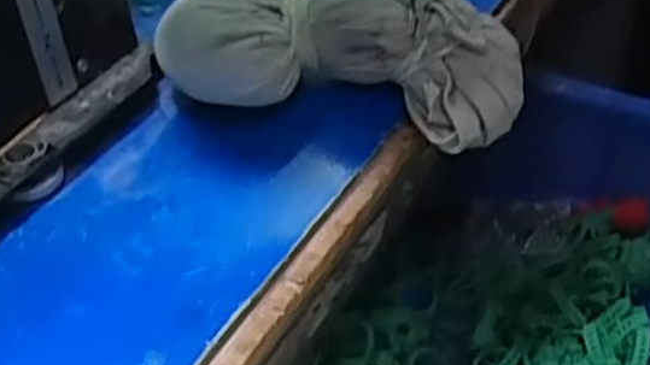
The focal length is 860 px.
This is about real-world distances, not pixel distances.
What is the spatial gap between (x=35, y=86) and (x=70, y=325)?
9.5 cm

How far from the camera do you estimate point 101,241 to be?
0.30 m

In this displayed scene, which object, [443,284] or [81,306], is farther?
[443,284]

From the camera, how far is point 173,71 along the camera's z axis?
0.33m

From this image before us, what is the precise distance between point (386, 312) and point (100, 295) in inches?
7.26

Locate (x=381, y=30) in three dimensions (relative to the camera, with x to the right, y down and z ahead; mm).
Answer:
(21, -57, 321)

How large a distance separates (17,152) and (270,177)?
0.09 metres

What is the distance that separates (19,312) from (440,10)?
0.18m

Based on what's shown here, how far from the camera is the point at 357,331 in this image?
421 mm

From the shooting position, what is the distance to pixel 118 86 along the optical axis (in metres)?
0.34

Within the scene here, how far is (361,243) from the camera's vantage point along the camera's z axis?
0.33m

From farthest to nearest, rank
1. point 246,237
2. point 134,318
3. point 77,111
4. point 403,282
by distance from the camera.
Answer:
point 403,282 > point 77,111 > point 246,237 > point 134,318

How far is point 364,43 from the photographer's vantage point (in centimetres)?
32.7

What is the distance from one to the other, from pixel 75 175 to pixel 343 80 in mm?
110

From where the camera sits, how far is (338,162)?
0.34m

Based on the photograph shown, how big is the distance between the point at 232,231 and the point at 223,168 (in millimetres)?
33

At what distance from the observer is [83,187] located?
317 mm

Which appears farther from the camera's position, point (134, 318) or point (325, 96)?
point (325, 96)

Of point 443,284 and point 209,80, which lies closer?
point 209,80

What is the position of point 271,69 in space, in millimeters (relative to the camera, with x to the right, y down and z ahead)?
(-20, -43, 325)

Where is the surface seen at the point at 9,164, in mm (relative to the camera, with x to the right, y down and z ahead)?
(-112, -6, 306)

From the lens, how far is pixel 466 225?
45.8 centimetres

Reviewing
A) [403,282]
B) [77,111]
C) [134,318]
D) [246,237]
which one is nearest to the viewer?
[134,318]
